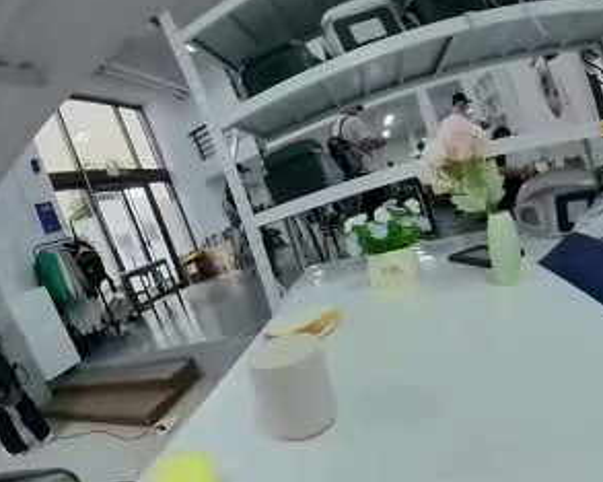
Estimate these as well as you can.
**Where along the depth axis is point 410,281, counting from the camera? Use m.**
0.741

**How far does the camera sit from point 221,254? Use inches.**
215.4

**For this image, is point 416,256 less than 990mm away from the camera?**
Yep.

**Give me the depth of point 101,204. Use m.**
4.510

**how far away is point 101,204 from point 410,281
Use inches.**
202.6

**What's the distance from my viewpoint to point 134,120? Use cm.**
597.8

